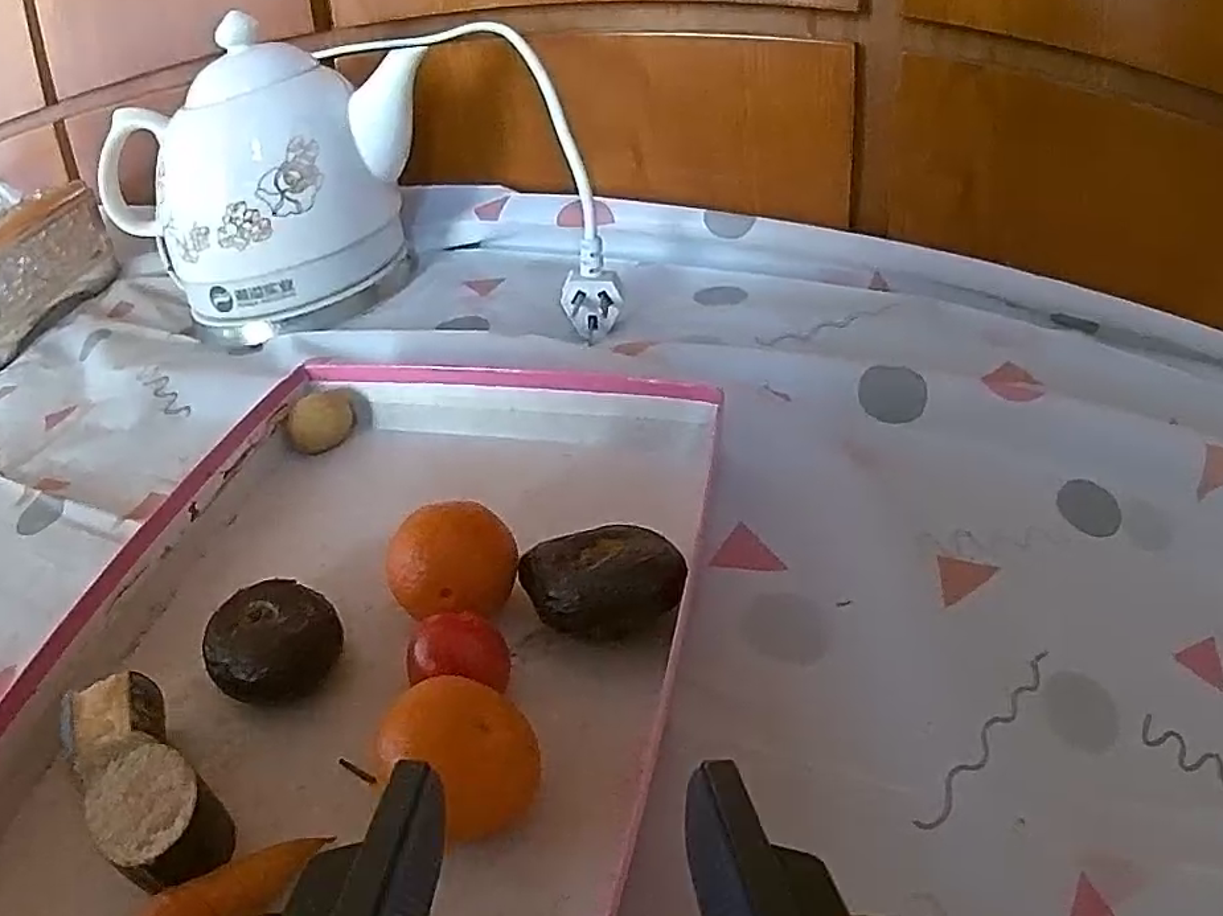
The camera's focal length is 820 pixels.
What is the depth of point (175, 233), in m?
0.413
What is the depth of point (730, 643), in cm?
24.7
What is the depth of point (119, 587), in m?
0.252
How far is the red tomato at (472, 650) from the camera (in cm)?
22.1
